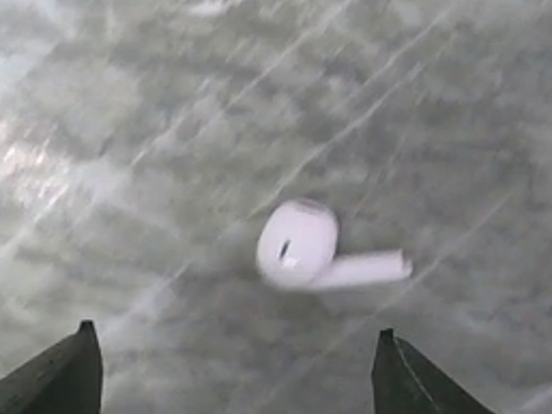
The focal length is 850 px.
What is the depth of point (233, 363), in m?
0.19
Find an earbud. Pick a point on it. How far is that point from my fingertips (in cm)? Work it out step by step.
Where the fingertips would meet: pixel (232, 358), depth: about 14.9 cm
Earbud: pixel (297, 247), depth: about 17.7 cm
Ahead = object depth - fingertip depth = 17.7 - 14.9 = 2.8 cm
Right of the fingertips: about 1.3 cm
Down from the fingertips: about -2.0 cm
Total distance = sqrt(ahead^2 + right^2 + down^2) = sqrt(2.8^2 + 1.3^2 + (-2.0)^2) = 3.7 cm
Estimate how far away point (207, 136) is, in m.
0.17
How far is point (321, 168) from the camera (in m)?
0.17
